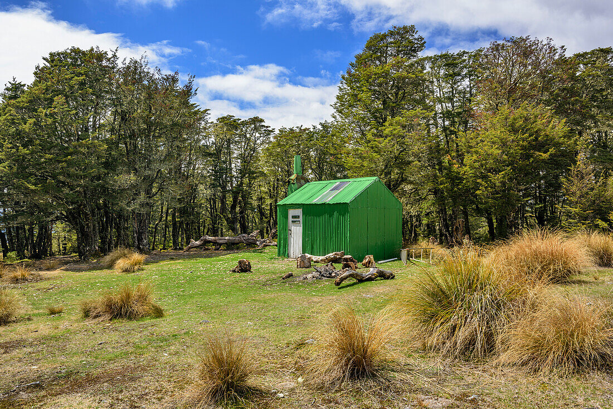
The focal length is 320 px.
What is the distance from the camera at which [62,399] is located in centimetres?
325

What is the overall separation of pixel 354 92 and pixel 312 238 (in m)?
16.0

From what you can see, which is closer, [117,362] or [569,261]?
[117,362]

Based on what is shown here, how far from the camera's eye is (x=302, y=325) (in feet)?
18.6

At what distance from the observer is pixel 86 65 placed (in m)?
22.1

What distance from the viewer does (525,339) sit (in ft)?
12.1

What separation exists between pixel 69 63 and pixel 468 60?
99.3ft

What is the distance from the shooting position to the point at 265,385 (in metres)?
3.48

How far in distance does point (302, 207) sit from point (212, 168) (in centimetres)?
1970

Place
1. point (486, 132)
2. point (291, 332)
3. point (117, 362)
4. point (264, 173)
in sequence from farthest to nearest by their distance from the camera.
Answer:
1. point (264, 173)
2. point (486, 132)
3. point (291, 332)
4. point (117, 362)

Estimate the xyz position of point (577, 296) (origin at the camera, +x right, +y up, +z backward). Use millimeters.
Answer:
(3443, -1171, -4020)

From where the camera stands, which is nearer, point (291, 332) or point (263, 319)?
point (291, 332)

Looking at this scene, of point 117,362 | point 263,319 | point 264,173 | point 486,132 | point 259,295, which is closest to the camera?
point 117,362

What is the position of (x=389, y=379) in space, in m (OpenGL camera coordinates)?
(0.92, -1.93, -3.50)

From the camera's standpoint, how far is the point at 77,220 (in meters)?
21.7

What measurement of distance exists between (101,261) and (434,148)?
24.1 metres

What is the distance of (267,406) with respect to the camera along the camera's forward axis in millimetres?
3100

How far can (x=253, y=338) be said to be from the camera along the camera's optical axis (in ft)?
16.5

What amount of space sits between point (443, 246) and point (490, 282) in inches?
637

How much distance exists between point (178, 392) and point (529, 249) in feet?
25.4

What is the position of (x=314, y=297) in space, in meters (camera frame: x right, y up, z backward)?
(0.19, -2.41, -8.16)

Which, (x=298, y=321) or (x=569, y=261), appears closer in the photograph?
(x=298, y=321)

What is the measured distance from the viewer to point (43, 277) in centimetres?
1305
